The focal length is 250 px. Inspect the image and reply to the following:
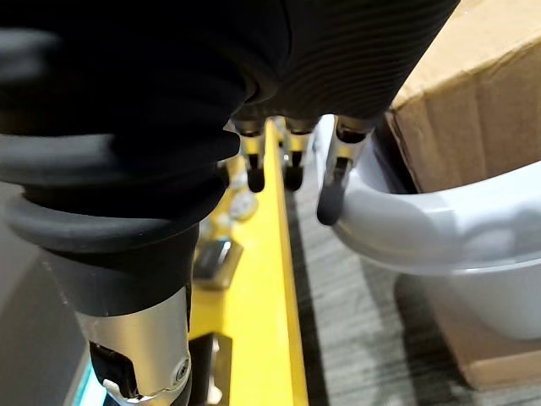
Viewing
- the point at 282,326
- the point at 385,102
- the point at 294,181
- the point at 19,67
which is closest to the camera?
the point at 19,67

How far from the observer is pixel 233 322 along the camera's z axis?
0.506m

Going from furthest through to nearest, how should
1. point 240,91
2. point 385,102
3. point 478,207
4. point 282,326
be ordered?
point 282,326
point 478,207
point 385,102
point 240,91

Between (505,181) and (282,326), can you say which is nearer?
(505,181)

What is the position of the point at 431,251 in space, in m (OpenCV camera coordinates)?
(0.078, 0.018, 0.123)

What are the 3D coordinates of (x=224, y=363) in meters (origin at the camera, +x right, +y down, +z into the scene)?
(-0.076, 0.261, 0.444)

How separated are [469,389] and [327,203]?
0.508 m

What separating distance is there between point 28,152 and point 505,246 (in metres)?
0.161

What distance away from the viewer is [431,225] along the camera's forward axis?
12.1cm

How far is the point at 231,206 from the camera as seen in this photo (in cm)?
72.2

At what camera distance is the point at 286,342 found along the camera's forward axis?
1.394 ft

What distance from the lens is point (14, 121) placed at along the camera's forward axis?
0.136 feet

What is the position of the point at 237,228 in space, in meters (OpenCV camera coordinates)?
(-0.081, 0.041, 0.682)

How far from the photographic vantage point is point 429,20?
2.13 inches

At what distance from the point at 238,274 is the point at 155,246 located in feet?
1.774

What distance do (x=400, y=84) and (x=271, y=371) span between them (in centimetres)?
44.1

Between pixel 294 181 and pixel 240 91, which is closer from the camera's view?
pixel 240 91

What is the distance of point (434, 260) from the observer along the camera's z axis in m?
0.123

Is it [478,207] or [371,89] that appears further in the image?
[478,207]

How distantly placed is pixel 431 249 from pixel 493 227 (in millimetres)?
25

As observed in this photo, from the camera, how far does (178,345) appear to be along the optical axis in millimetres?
72

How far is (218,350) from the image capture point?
0.450 m

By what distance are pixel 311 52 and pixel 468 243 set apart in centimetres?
11.0
